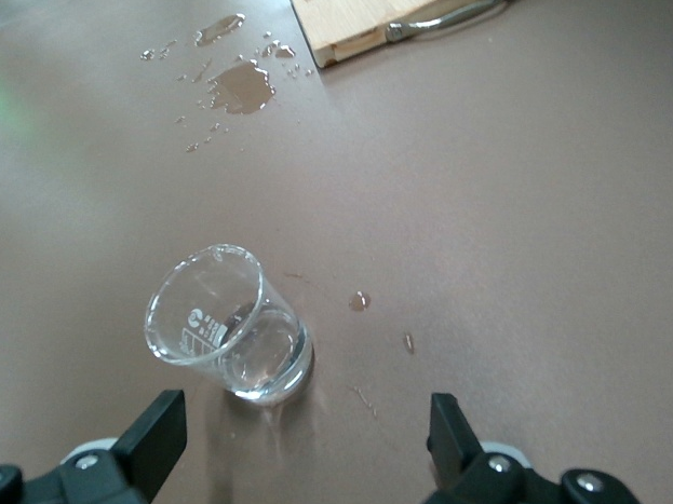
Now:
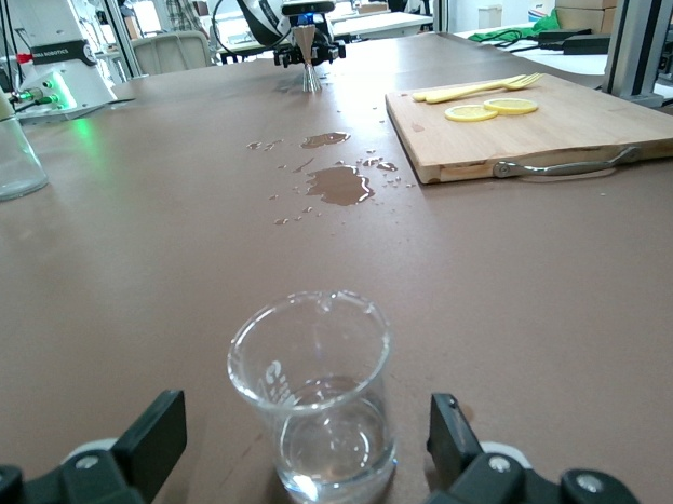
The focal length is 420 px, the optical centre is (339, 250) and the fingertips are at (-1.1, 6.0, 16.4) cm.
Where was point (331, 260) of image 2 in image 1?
[244, 181]
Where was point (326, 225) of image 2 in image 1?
[235, 141]
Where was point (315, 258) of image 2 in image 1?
[230, 182]
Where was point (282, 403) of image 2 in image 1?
[214, 337]
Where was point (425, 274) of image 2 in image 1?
[330, 178]
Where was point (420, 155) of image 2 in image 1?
[312, 36]
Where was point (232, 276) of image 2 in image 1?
[159, 220]
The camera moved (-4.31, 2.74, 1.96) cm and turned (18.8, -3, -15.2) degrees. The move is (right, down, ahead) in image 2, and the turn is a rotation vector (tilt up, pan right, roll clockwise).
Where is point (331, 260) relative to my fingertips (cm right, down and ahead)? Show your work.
In image 1: (244, 181)
Lens distortion: small
Corrected for the turn = (244, 181) rotated by (-18.8, 3, 15.2) degrees = (270, 299)
Shift in x = 270 − 331 = -61 px
Pixels from centre = 270 − 339 = -69 px
Depth = (focal length × move right − pixels from centre × move ahead) ÷ shift = (420 × (-4.31) − (-69) × 1.96) ÷ (-61) = (-1810.2 − (-135.24)) ÷ (-61) = -1674.96 ÷ (-61) = 27.5 cm
Right of the camera = (x − centre x) × depth ÷ focal length = (331 − 339) × 27.5 ÷ 420 = -0.5 cm
Down from the camera = (y − centre y) × depth ÷ focal length = (260 − 250) × 27.5 ÷ 420 = 0.7 cm
From the fingertips = (right, down, depth) − fingertips = (-0.5, 0.7, 27.5) − (-1.1, 6.0, 16.4) = (0.6, -5.3, 11.1) cm
If I closed now, would that point be between the fingertips? no
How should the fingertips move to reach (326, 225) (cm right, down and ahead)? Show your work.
In image 1: (235, 141)
Lens distortion: small
Corrected for the turn = (235, 141) rotated by (-18.8, 3, 15.2) degrees = (274, 261)
Shift in x = 274 − 326 = -52 px
Pixels from centre = 274 − 339 = -65 px
Depth = (focal length × move right − pixels from centre × move ahead) ÷ shift = (420 × (-4.31) − (-65) × 1.96) ÷ (-52) = (-1810.2 − (-127.4)) ÷ (-52) = -1682.8 ÷ (-52) = 32.4 cm
Right of the camera = (x − centre x) × depth ÷ focal length = (326 − 339) × 32.4 ÷ 420 = -1.0 cm
Down from the camera = (y − centre y) × depth ÷ focal length = (225 − 250) × 32.4 ÷ 420 = -1.9 cm
From the fingertips = (right, down, depth) − fingertips = (-1.0, -1.9, 32.4) − (-1.1, 6.0, 16.4) = (0.1, -7.9, 16.0) cm
If I closed now, would that point be between the fingertips? no
